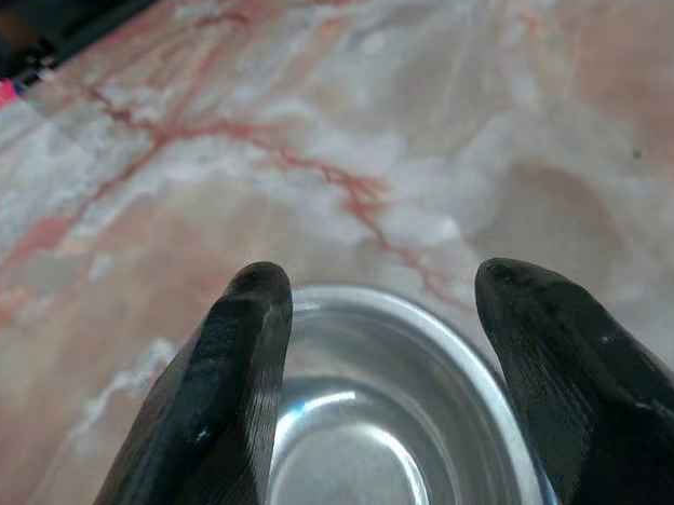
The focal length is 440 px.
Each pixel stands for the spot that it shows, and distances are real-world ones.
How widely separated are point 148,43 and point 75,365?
0.384 metres

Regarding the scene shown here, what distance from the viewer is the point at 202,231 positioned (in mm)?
251

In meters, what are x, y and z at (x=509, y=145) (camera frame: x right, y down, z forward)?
(0.081, -0.050, 0.202)

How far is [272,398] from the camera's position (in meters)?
0.078

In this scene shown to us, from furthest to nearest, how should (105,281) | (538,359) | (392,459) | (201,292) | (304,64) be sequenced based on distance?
1. (304,64)
2. (105,281)
3. (201,292)
4. (392,459)
5. (538,359)

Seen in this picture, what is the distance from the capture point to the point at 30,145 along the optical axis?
17.14 inches

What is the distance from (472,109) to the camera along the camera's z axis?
224mm

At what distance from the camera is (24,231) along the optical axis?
33.7cm

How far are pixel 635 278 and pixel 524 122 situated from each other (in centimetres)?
9.2

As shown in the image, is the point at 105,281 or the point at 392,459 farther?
the point at 105,281

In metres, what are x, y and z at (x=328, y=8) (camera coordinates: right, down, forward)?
(-0.007, -0.201, 0.353)

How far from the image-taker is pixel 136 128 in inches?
14.28

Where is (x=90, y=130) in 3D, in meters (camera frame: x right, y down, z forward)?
(-0.229, -0.113, 0.399)

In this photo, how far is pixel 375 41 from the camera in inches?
11.71

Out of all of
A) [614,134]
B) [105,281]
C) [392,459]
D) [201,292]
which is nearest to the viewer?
[392,459]

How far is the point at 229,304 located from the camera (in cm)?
7.4

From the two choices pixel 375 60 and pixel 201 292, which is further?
pixel 375 60

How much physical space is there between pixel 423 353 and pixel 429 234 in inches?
3.02

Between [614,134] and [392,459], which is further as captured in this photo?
[614,134]

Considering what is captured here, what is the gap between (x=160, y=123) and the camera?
351 mm

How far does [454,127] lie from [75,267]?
24.9 cm

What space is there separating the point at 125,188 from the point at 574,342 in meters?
0.319

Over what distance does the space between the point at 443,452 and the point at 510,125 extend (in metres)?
0.155
